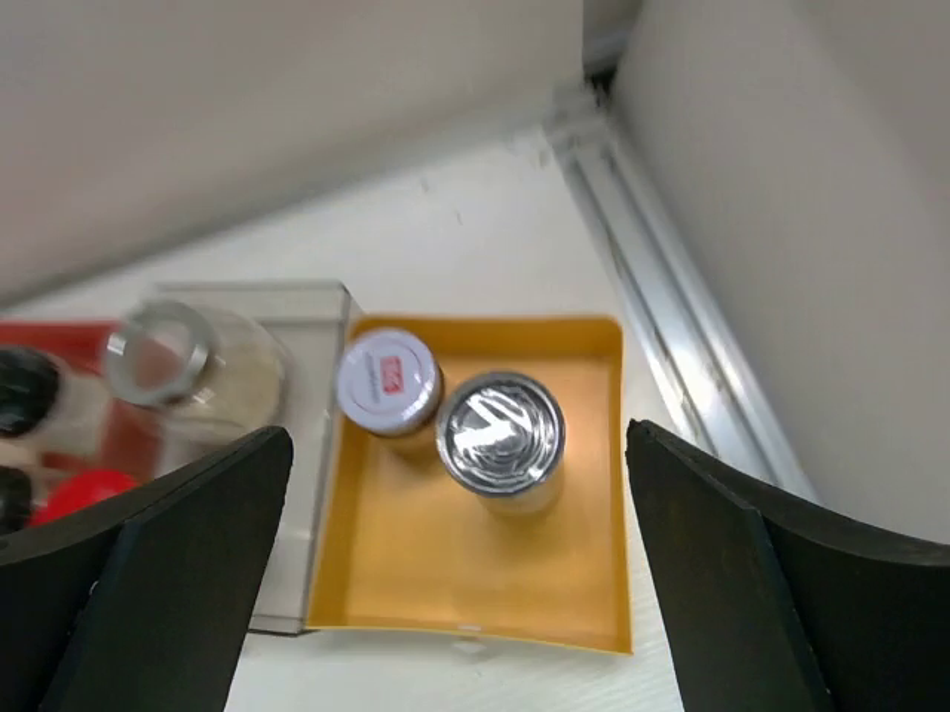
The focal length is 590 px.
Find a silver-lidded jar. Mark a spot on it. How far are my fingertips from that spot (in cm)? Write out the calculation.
Where the fingertips would meet: pixel (457, 436), depth ≈ 14.9 cm
Silver-lidded jar: pixel (503, 430), depth ≈ 28.3 cm
Forward = object depth - fingertip depth = 28.3 - 14.9 = 13.4 cm
Right of the fingertips ≈ 1.8 cm
Down from the fingertips ≈ 1.5 cm
Total distance = √(forward² + right² + down²) = √(13.4² + 1.8² + 1.5²) = 13.6 cm
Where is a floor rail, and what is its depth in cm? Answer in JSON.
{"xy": [668, 312], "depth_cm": 43.7}
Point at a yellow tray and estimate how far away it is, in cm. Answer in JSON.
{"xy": [447, 580], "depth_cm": 38.7}
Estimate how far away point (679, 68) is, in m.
0.427
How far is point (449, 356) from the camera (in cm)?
43.8
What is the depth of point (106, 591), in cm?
7.7
